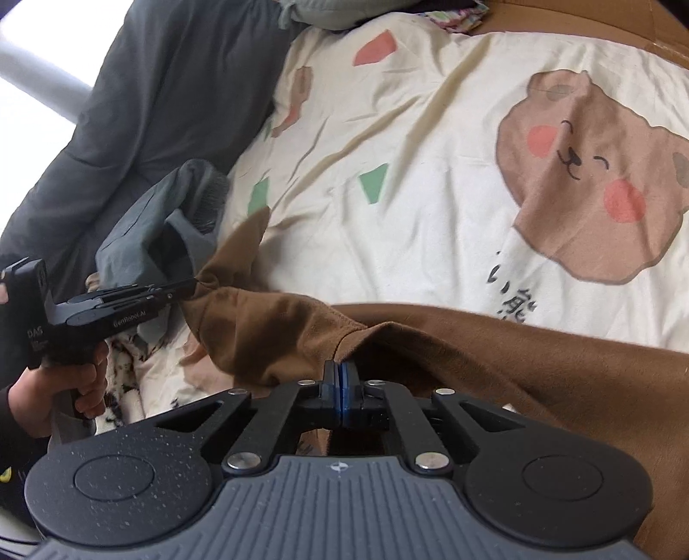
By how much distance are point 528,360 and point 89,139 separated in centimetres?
79.5

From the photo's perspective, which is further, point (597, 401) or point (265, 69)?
point (265, 69)

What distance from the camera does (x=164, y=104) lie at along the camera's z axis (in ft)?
1.58

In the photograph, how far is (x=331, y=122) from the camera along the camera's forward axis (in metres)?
0.40

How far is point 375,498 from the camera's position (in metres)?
0.05

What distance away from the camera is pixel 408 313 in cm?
20.3

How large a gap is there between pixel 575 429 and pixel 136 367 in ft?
2.22

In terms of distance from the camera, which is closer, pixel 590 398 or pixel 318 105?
pixel 590 398

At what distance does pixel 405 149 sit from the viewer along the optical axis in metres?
0.30

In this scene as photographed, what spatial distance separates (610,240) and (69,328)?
1.305 feet

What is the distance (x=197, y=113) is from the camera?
1.703ft

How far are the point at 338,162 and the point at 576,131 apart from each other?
0.27 m

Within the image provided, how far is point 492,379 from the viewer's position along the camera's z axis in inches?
5.49

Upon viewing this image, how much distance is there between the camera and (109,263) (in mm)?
438

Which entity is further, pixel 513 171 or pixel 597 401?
pixel 513 171

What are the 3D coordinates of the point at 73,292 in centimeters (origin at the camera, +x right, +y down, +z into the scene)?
(-67.5, -0.1, 59.5)

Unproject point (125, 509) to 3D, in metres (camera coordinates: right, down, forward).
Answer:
(-0.037, 0.037, 0.035)
